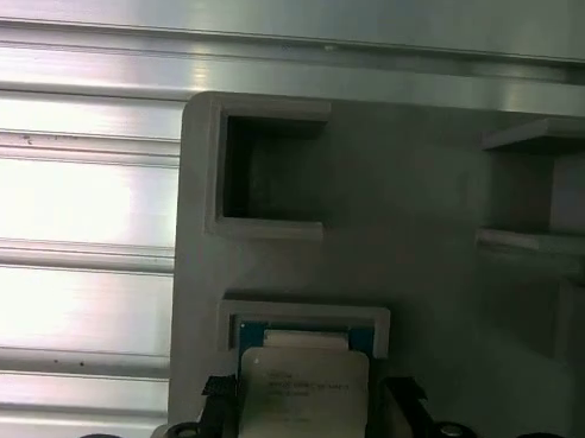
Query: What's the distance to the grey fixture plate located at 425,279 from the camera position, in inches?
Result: around 7in
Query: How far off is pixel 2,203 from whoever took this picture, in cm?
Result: around 17cm
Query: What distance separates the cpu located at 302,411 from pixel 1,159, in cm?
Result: around 14cm
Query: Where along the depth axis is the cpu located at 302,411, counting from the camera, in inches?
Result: around 6in
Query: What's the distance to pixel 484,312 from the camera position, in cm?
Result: around 17cm
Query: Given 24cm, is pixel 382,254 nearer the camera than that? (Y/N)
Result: Y
